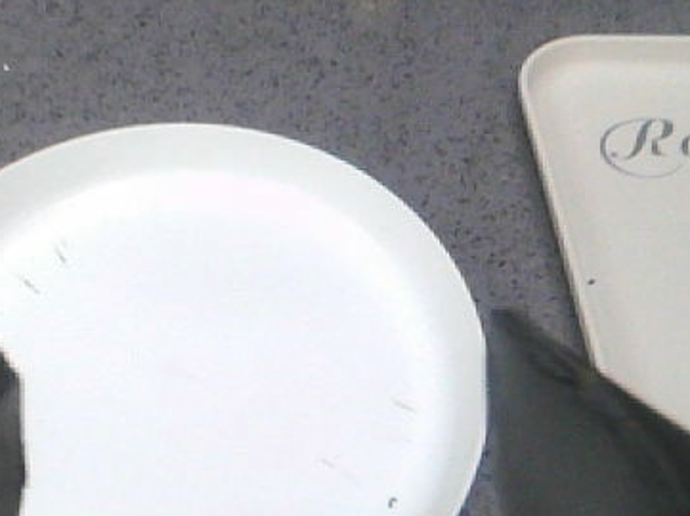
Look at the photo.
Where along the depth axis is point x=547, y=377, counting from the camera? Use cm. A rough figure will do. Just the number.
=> 11
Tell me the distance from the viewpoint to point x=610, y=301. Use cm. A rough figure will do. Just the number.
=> 32
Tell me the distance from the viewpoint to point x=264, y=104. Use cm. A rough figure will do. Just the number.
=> 37
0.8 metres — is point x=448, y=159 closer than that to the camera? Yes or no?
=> Yes
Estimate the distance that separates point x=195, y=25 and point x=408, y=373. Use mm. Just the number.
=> 191
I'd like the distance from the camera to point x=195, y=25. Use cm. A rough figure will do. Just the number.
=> 40
